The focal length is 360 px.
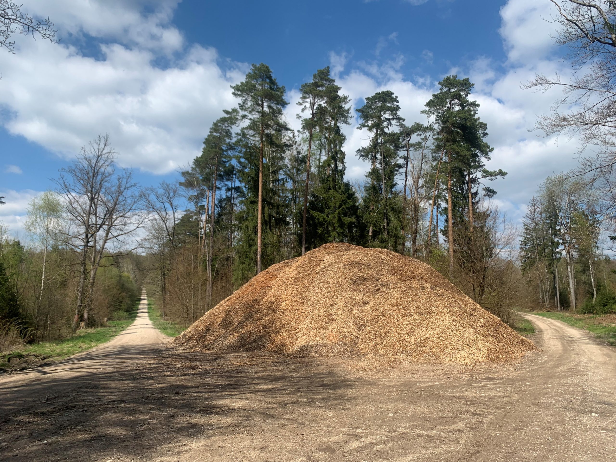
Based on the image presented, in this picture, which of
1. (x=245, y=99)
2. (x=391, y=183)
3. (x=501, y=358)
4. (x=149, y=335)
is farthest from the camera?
(x=391, y=183)

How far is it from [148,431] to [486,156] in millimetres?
24749

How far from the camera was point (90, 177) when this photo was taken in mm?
20984

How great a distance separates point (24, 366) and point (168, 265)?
2471cm

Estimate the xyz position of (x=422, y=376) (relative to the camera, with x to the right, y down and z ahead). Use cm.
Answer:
(245, 312, 762)

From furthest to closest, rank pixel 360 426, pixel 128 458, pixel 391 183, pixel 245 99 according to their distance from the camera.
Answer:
pixel 391 183 > pixel 245 99 > pixel 360 426 > pixel 128 458

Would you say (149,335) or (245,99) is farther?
(245,99)

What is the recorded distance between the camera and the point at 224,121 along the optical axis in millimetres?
27344

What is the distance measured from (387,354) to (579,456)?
20.4 ft

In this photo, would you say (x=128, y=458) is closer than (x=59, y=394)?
Yes

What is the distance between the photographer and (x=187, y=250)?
990 inches

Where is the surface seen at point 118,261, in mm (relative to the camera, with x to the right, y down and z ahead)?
(-18034, 2950, 33906)

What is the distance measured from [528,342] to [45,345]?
1672 centimetres

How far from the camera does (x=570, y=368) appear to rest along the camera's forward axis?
823 cm

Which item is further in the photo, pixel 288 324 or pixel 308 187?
pixel 308 187

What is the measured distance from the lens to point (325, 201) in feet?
82.0

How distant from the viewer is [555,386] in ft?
21.6

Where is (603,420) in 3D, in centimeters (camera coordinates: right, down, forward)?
(386, 248, 464)

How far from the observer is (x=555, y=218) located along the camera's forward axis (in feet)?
104

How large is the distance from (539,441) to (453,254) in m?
15.3

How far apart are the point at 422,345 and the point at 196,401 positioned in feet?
21.8

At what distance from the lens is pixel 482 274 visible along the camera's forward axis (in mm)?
15680

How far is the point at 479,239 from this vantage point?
1546cm
